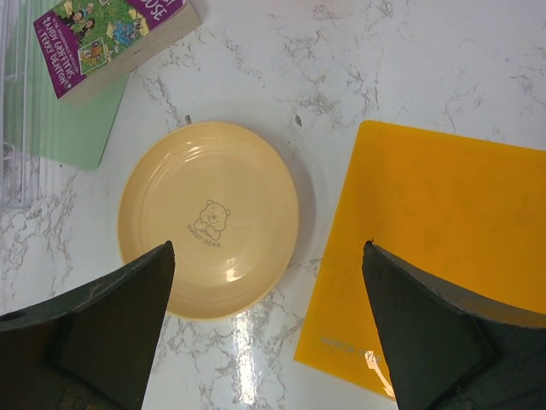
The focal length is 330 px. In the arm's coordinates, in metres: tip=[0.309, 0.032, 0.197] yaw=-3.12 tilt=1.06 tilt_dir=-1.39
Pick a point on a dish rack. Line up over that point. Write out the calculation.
Dish rack: at (20, 175)
Where the gripper would land: (319, 258)
Error right in the image ≈ -0.393 m
Error up in the image ≈ 0.112 m
Image right, in the arm's axes = (cos(yaw), sin(yaw)) = (cos(-3.12), sin(-3.12)) = (-1.000, -0.022)
Image up, in the arm's axes = (-sin(yaw), cos(yaw)) = (0.022, -1.000)
Move = error right · image right + error up · image up = -0.393 · (-1.000, -0.022) + 0.112 · (0.022, -1.000) = (0.395, -0.103) m
Target = tip + move = (0.309, 0.032) + (0.395, -0.103) = (0.704, -0.071) m
Distance to move = √(0.395² + (-0.103)²) = 0.408 m
Lined up to begin with (within 0.02 m)? 0.408 ≥ 0.02, so no
